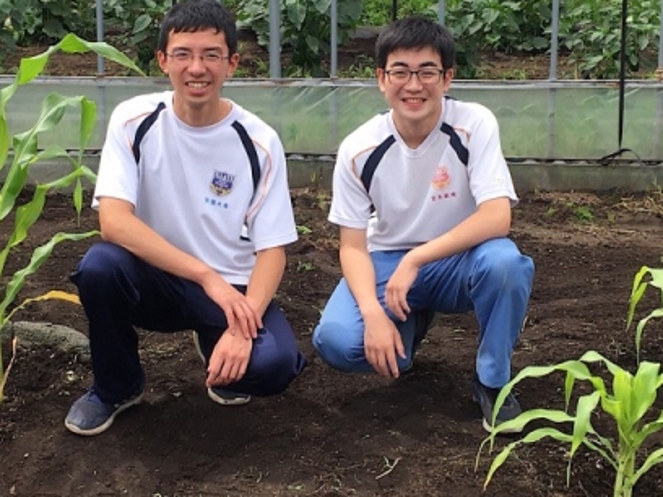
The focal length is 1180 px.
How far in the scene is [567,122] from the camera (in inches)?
234

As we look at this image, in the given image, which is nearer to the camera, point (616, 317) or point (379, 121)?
point (379, 121)

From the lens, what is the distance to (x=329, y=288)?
14.9 feet

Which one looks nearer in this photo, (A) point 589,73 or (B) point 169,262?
(B) point 169,262

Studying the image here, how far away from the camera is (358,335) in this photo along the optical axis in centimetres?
348

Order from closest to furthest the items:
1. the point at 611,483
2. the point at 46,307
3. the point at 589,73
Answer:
1. the point at 611,483
2. the point at 46,307
3. the point at 589,73

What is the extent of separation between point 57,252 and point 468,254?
6.39 ft

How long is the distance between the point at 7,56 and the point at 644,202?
12.4 ft

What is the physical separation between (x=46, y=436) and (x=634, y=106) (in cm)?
369

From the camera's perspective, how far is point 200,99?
3344mm

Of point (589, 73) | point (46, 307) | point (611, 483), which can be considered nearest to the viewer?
point (611, 483)

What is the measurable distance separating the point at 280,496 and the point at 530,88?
334 cm

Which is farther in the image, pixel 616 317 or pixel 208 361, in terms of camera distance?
pixel 616 317

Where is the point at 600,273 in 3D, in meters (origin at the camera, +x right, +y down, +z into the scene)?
(1.08, 0.10, 4.76)

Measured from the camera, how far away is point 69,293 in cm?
413

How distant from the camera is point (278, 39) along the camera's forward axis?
19.4 feet

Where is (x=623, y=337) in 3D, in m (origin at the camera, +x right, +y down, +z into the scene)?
(1.01, 0.31, 4.11)

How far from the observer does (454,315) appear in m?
4.39

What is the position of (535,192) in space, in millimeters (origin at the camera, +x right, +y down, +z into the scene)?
(1012, -278, 5878)

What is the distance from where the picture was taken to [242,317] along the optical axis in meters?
3.25

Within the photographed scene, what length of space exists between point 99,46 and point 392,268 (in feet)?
3.63

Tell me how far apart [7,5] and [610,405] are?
4797 millimetres

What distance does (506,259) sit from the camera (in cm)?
338
